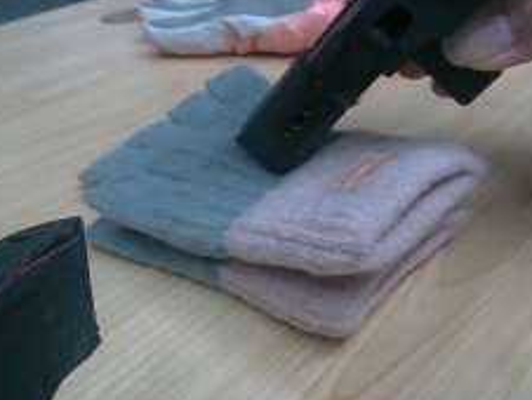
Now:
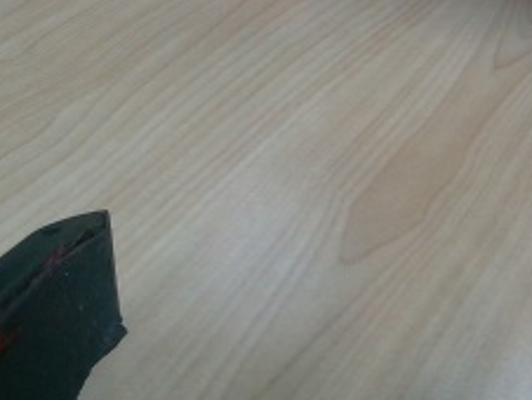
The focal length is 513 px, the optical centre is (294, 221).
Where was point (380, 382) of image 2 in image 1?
[484, 382]
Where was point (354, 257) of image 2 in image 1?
[453, 281]
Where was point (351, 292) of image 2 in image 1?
[453, 308]
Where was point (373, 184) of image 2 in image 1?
[468, 225]
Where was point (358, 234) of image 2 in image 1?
[457, 263]
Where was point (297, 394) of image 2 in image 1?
[405, 386]
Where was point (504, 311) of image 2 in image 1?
out of view
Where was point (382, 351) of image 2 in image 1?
[485, 357]
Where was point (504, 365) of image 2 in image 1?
out of view
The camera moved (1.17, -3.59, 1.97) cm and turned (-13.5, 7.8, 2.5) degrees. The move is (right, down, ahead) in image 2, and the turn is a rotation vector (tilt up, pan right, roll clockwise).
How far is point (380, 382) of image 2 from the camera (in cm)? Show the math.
In image 1: (484, 382)
Lens distortion: small
Without the rotation = (484, 382) rotated by (13.5, -7.8, -2.5) degrees = (405, 246)
Shift in y = 246 - 382 = -136 px
Pixels from centre = 246 - 221 = 25 px
Depth = (focal length × move down - pixels from centre × move ahead) / shift = (513 × (-3.59) - 25 × 1.97) / (-136) = (-1841.67 - 49.25) / (-136) = -1890.92 / (-136) = 13.9 cm
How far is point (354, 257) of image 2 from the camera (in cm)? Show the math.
In image 1: (453, 281)
Lens distortion: small
Without the rotation = (453, 281) rotated by (13.5, -7.8, -2.5) degrees = (379, 154)
Shift in y = 154 - 257 = -103 px
Pixels from centre = 154 - 221 = -67 px
Depth = (focal length × move down - pixels from centre × move ahead) / shift = (513 × (-3.59) - (-67) × 1.97) / (-103) = (-1841.67 - (-131.99)) / (-103) = -1709.68 / (-103) = 16.6 cm
